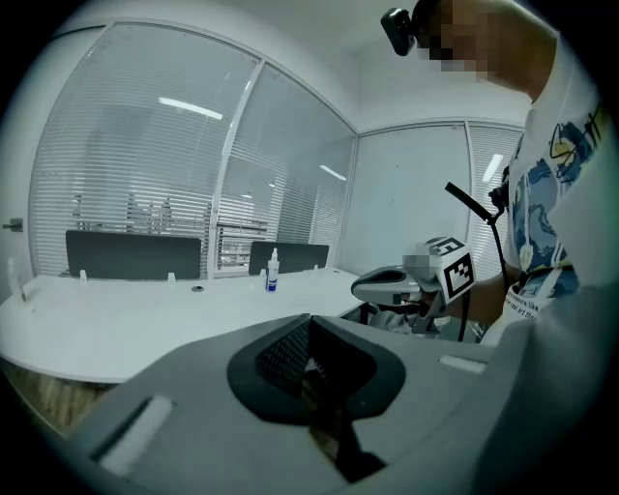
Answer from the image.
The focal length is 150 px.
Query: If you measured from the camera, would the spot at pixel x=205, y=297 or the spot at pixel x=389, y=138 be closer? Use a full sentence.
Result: Looking at the spot at pixel x=205, y=297 and the spot at pixel x=389, y=138, what sits nearer the lens is the spot at pixel x=205, y=297.
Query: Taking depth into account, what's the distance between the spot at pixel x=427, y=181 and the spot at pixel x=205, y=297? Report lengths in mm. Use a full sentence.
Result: The distance of the spot at pixel x=427, y=181 from the spot at pixel x=205, y=297 is about 1770 mm.
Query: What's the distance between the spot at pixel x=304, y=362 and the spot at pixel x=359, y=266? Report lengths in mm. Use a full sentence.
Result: The estimated distance from the spot at pixel x=359, y=266 to the spot at pixel x=304, y=362 is 1467 mm.
